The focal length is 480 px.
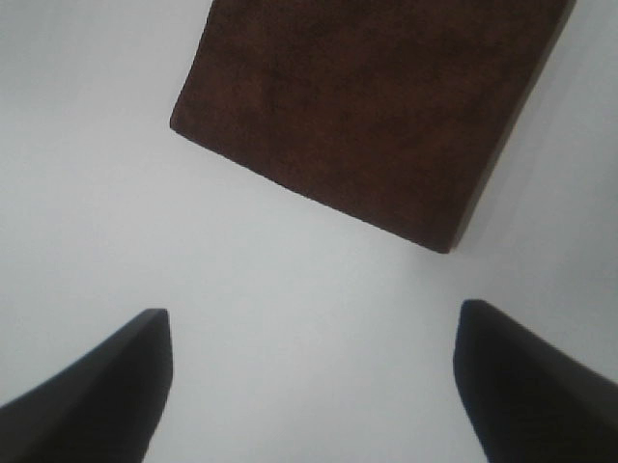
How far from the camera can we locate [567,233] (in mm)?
224

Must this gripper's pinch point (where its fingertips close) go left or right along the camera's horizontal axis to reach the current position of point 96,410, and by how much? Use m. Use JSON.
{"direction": "left", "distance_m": 0.036}

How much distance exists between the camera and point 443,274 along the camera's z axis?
244 millimetres

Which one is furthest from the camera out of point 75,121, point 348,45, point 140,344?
point 75,121

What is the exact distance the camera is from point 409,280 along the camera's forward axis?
0.249m

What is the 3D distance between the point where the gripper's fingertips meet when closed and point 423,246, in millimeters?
136

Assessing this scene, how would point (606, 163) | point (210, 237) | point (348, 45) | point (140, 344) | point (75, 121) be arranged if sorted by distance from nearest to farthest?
point (140, 344) < point (606, 163) < point (348, 45) < point (210, 237) < point (75, 121)

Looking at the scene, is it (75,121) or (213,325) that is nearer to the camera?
(213,325)

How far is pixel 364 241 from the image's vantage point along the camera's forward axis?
25.7 cm

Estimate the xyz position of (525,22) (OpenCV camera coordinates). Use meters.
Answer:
(0.097, -0.087, 0.219)

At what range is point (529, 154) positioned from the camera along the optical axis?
0.750 feet

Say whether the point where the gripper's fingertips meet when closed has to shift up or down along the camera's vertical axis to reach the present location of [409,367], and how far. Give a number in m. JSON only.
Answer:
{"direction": "down", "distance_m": 0.047}

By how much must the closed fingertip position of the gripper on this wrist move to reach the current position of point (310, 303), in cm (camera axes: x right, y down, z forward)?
(0.0, 1.8, 14.9)

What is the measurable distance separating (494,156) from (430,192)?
0.113ft

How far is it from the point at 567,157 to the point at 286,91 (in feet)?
0.465

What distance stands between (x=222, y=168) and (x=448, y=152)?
130mm

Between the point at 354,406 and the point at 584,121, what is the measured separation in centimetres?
18.2

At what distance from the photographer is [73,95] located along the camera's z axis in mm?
326

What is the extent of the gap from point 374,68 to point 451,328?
5.36 inches

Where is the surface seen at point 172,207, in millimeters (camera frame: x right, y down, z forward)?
(-85, -4, 300)

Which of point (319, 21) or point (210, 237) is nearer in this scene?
point (319, 21)

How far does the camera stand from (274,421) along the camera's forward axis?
280 millimetres

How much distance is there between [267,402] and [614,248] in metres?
0.196

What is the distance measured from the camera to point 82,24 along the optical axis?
0.321m

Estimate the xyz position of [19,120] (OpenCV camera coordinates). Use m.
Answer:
(-0.204, -0.067, 0.345)

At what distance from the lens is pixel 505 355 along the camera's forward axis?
9.4 cm
